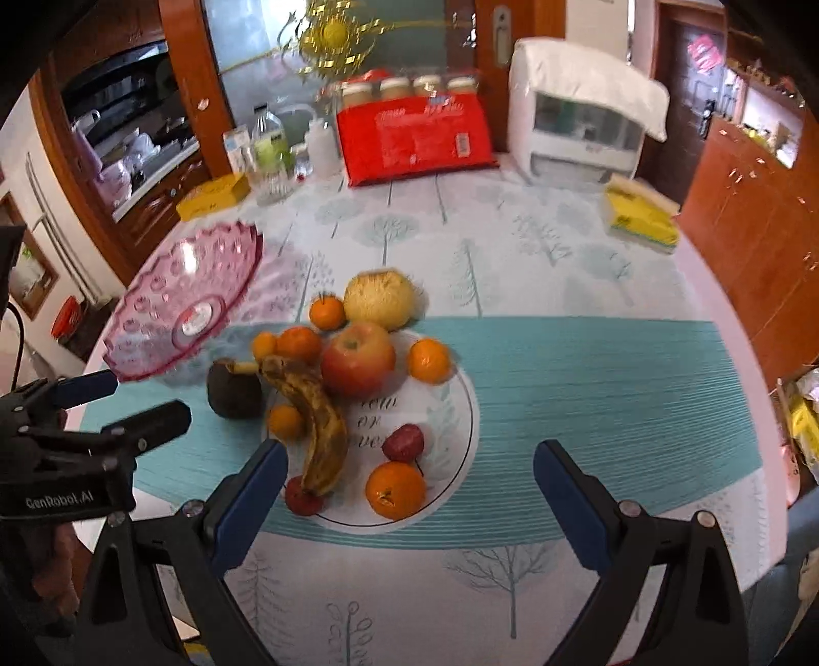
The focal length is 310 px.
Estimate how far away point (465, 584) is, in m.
0.191
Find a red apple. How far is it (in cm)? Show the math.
Pixel: (357, 361)
Endpoints: (336, 393), (381, 326)
Size in pixels = sqrt((381 - 336)^2 + (393 - 326)^2) = 81 px
Actual size ≈ 6.7 cm
Distance = focal length * actual size / size in pixels = 310 * 6.7 / 81 = 25.6 cm
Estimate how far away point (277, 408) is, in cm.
25.8
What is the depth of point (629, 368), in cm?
28.2
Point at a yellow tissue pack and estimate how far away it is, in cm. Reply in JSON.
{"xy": [635, 209], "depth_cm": 36.7}
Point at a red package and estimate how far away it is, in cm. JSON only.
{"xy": [408, 135], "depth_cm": 46.0}
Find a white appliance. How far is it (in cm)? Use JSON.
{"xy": [581, 109], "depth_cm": 35.6}
